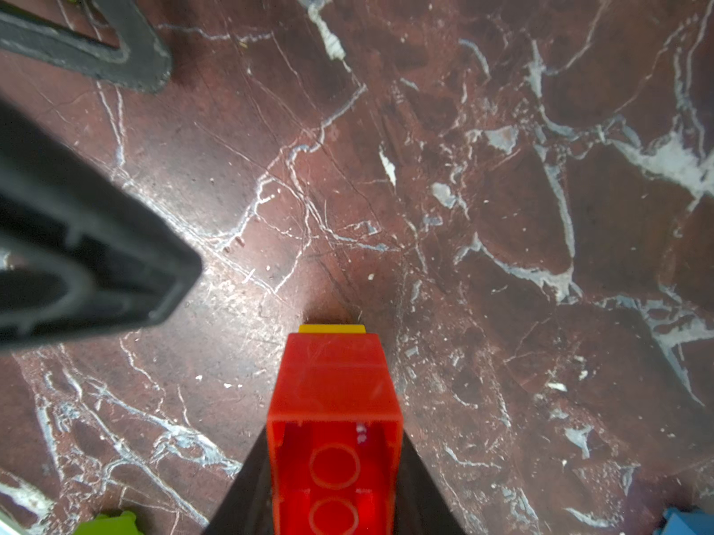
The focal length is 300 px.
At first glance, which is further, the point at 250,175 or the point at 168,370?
the point at 168,370

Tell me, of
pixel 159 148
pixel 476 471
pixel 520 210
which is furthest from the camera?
pixel 476 471

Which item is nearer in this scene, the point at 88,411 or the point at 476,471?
the point at 88,411

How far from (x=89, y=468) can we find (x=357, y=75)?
0.801 feet

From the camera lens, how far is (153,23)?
0.358 feet

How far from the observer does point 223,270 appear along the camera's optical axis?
139mm

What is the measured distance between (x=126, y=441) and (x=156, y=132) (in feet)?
0.519

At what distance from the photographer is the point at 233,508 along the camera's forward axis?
0.202 feet

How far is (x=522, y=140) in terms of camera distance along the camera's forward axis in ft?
0.444

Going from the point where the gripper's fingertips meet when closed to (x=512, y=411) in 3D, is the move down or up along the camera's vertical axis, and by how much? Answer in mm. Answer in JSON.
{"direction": "down", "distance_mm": 25}

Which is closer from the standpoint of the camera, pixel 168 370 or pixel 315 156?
pixel 315 156

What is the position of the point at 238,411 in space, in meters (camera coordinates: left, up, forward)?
(0.065, -0.074, 0.161)

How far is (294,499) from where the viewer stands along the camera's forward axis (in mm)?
75

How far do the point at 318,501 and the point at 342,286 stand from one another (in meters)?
0.085

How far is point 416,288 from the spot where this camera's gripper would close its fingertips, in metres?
0.077

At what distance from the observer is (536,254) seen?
0.151 m

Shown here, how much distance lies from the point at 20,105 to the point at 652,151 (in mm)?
269

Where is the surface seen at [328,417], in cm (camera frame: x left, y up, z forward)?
(0.7, -3.2, 6.8)

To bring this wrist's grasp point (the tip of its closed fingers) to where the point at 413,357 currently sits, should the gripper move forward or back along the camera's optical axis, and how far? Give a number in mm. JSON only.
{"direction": "forward", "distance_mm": 66}

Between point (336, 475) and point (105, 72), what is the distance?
0.449 feet

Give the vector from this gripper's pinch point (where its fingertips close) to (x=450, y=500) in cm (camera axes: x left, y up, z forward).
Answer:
(-6.4, -8.4, 9.6)

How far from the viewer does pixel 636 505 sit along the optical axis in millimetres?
204

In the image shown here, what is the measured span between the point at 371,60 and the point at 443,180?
5.5 cm

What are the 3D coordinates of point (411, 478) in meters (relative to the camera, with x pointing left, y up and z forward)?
(-0.012, -0.046, 0.072)

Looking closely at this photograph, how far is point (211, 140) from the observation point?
12.3 cm

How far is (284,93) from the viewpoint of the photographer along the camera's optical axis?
0.396 feet

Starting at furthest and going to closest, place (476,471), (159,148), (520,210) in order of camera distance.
1. (476,471)
2. (520,210)
3. (159,148)
